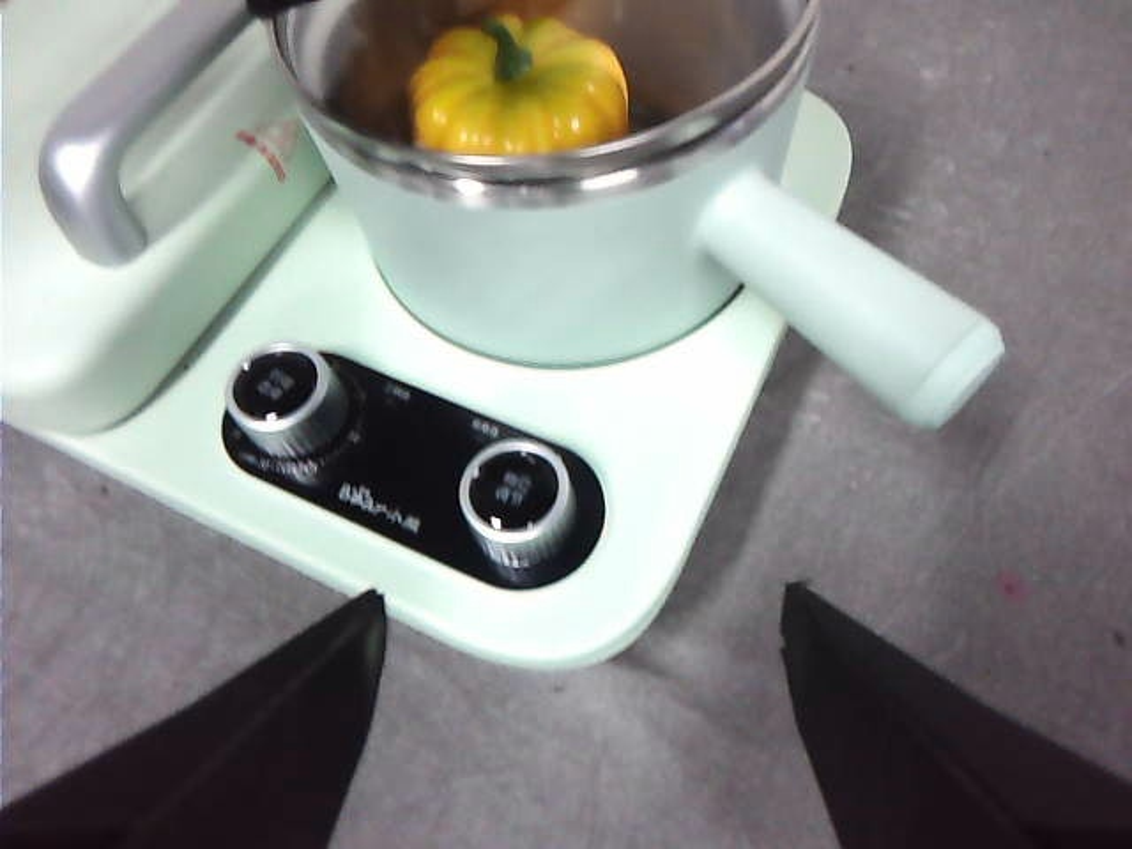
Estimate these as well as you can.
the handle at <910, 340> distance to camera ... 19.4 cm.
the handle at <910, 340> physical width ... 2.9 cm.
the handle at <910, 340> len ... 8.4 cm.
